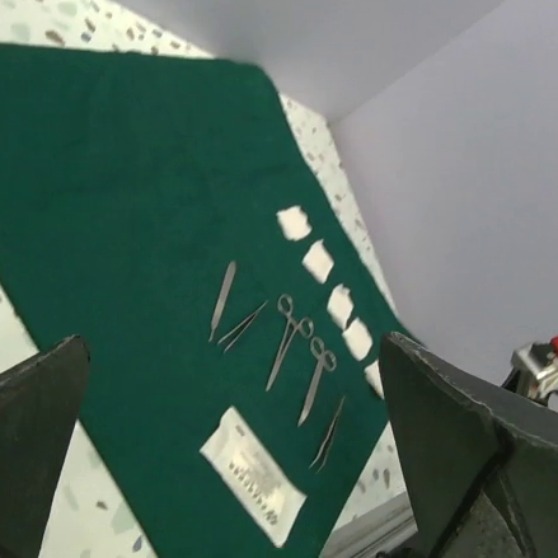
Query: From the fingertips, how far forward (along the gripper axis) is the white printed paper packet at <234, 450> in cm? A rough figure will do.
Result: 10 cm.
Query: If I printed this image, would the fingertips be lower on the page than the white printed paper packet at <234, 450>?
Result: No.
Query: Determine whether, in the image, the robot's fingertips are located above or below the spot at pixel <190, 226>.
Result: Below.
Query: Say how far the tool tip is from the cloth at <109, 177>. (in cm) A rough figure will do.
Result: 41 cm.
